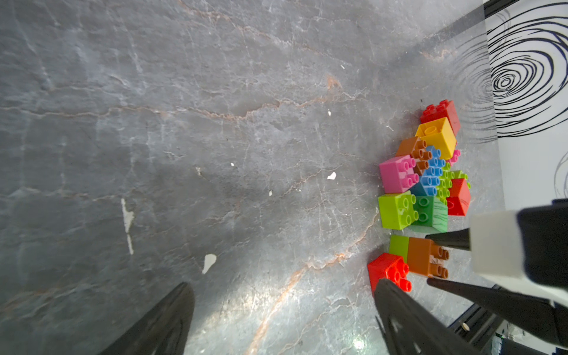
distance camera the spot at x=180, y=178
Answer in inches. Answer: 4.4 in
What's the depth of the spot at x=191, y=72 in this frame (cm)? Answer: 11.9 cm
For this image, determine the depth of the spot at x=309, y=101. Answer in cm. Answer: 17.0 cm
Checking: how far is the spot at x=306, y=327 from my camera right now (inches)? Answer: 5.9 in
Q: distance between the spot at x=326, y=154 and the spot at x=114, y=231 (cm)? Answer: 15.0 cm
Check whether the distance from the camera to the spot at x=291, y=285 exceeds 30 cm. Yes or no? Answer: No
